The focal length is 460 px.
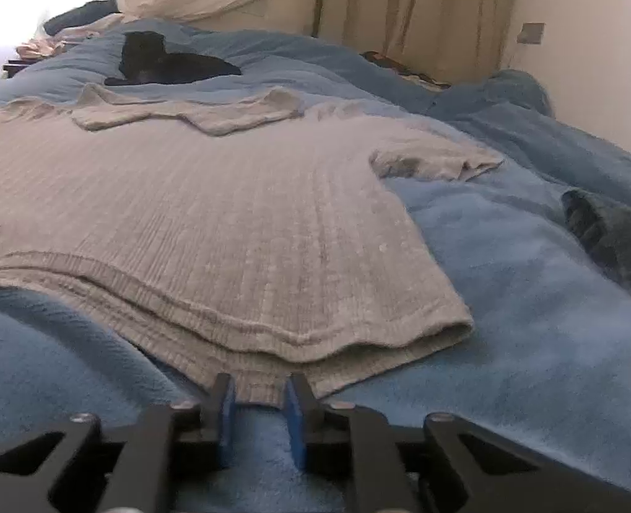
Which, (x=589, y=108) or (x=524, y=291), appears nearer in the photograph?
(x=524, y=291)

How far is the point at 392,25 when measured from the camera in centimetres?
171.5

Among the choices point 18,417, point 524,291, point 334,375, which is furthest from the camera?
point 524,291

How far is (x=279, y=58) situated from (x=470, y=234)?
1.244 metres

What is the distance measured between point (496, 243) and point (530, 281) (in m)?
0.035

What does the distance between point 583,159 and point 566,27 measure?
0.765m

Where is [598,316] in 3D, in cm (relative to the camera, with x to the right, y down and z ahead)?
(12.7, 2.4, 17.9)

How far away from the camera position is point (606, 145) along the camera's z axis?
3.034ft

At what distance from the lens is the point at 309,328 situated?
0.490 ft

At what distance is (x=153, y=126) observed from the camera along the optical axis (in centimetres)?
38.8

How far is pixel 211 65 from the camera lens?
1.096 m

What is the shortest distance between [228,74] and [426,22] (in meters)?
1.037

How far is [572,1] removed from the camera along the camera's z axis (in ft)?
4.110

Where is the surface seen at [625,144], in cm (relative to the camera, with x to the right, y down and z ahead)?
(84.2, -31.0, 102.8)

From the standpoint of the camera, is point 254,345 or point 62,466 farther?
point 254,345

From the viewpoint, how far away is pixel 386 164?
31.5cm

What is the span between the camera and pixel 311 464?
0.305 feet

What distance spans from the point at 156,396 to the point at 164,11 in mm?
1892

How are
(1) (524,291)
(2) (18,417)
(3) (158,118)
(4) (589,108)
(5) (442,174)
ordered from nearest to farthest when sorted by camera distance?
(2) (18,417) → (1) (524,291) → (5) (442,174) → (3) (158,118) → (4) (589,108)

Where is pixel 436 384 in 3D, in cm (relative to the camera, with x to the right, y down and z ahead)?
(3.9, 4.0, 13.9)

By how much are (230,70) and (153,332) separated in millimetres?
1099

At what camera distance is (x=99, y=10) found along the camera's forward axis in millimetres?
1640
